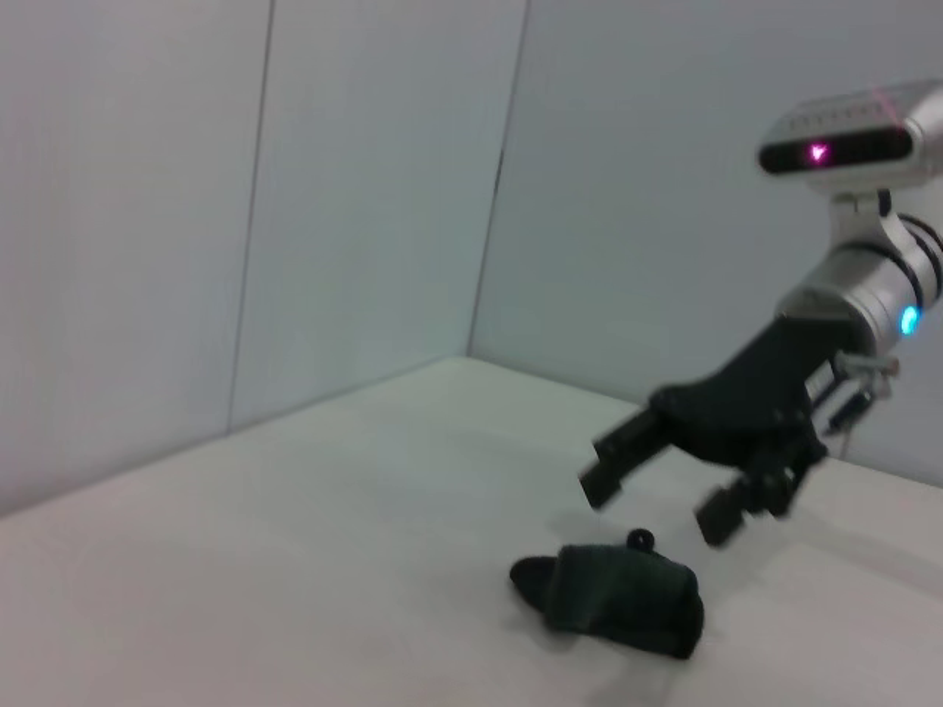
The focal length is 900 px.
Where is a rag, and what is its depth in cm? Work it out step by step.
Pixel: (612, 595)
Edge pixels: (516, 562), (703, 604)
Apparent size = √((703 - 516)² + (604 - 562)²) = 192 px
Actual size ≈ 10.3 cm
Depth = focal length × actual size / apparent size = 900 × 10.3 / 192 = 48.3 cm
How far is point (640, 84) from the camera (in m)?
0.87
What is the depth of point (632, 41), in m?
0.86
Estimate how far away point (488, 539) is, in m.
0.56
